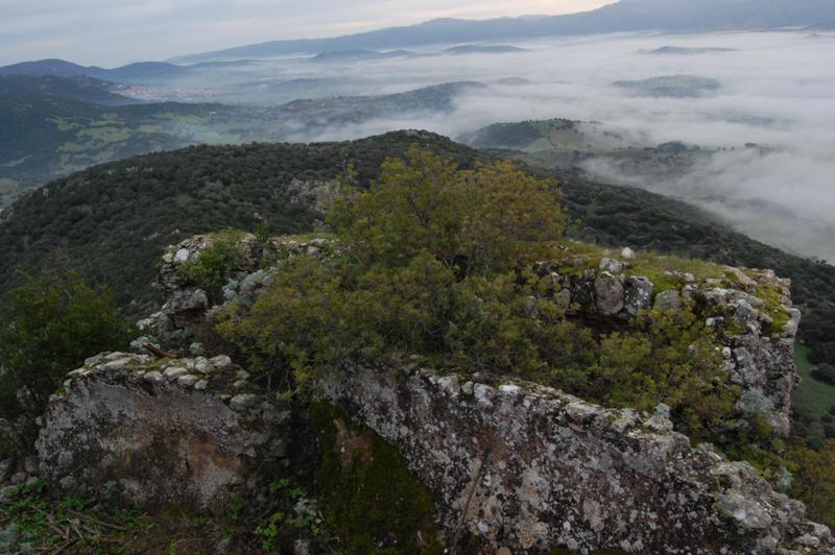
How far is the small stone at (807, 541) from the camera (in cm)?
613.7
